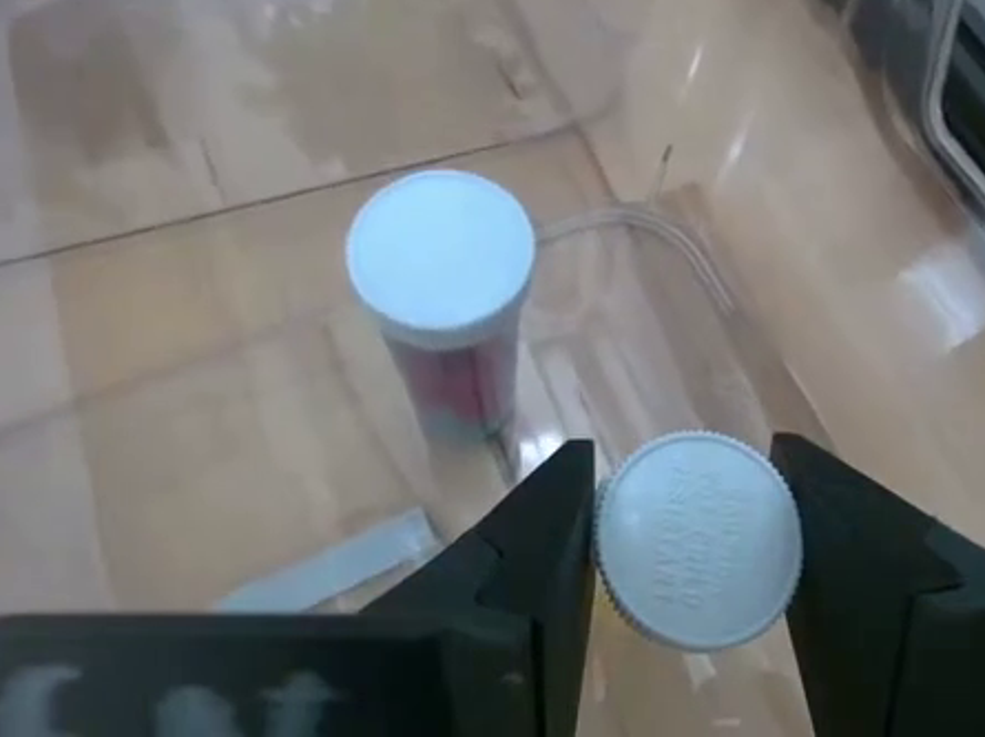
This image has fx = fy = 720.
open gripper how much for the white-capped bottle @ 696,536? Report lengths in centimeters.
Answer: Roughly 2.4 centimeters
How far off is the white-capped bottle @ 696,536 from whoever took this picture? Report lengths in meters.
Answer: Roughly 0.084 meters
